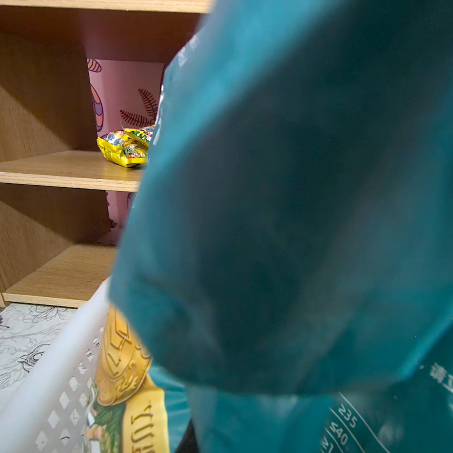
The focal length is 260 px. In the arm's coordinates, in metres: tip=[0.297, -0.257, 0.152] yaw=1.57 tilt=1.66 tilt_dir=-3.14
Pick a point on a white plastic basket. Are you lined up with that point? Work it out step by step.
White plastic basket: pixel (34, 417)
Where the gripper would land if lowered vertically: below the image
Offset right in the image: about -0.105 m
Offset up in the image: about 0.019 m
Image right, in the arm's axes = (cos(yaw), sin(yaw)) = (cos(1.57), sin(1.57)) = (0.001, 1.000)
Image up, in the arm's axes = (-sin(yaw), cos(yaw)) = (-1.000, 0.001)
Move = offset right * image right + offset up * image up = -0.105 * (0.001, 1.000) + 0.019 * (-1.000, 0.001) = (-0.019, -0.105) m
Goal = tip + move = (0.297, -0.257) + (-0.019, -0.105) = (0.278, -0.362) m
Distance to move = sqrt((-0.019)^2 + (-0.105)^2) = 0.107 m
Lined up (within 0.02 m)? 0.107 >= 0.02, so no
